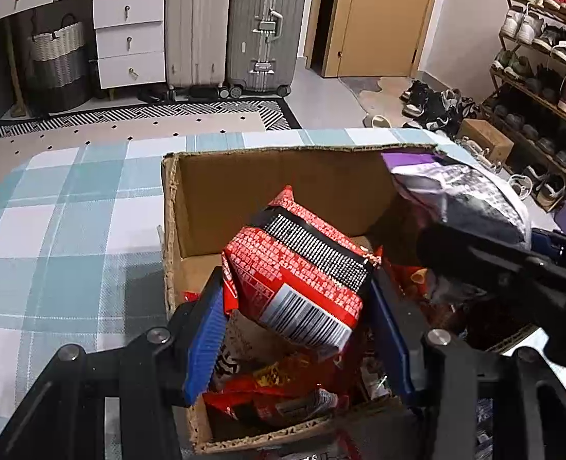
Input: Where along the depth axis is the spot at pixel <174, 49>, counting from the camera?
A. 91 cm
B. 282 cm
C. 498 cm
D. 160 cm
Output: D
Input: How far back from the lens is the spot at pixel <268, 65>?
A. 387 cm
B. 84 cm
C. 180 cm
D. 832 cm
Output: C
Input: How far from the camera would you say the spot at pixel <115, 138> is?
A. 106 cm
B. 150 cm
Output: B
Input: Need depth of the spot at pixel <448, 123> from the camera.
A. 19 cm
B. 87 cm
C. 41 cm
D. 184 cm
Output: D
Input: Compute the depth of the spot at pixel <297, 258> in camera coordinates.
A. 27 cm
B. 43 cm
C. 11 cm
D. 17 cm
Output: C
